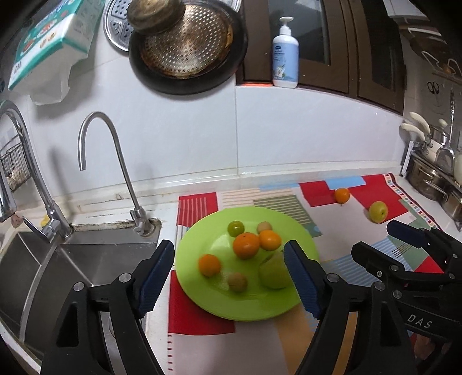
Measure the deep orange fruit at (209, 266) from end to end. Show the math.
Real span ~ 3.3 cm
Edges: (204, 254), (214, 275)
Span in pixels = sqrt((214 - 204)**2 + (275 - 254)**2) = 23 px
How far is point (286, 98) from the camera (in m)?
0.336
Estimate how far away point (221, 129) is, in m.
0.361
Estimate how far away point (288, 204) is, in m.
0.384
